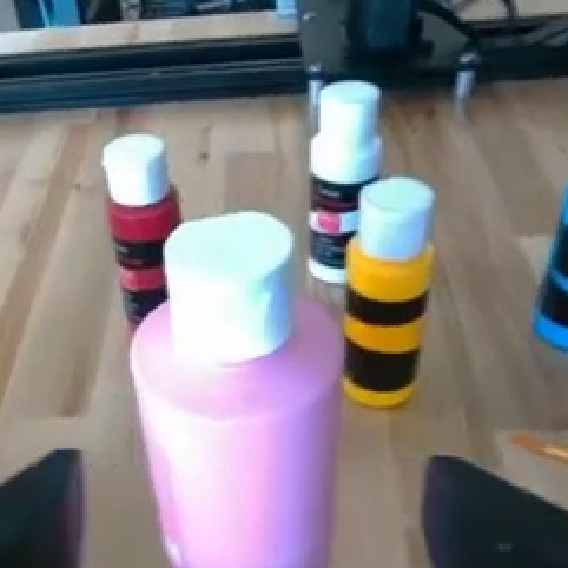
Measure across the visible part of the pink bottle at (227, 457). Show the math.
Actual size ≈ 4.6 cm
Endpoints: (151, 472), (336, 438)
Size in the image = √((336 - 151)² + (472 - 438)²) = 188 px
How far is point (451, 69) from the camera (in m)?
0.550
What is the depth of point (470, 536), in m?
0.091
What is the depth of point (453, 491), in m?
0.094
